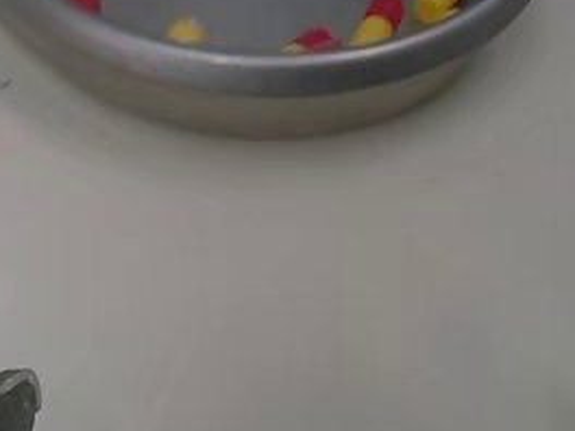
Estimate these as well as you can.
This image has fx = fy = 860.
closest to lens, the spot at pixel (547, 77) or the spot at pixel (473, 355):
spot at pixel (473, 355)
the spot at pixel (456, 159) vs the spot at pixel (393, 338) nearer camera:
spot at pixel (393, 338)
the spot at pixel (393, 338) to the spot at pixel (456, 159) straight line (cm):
4
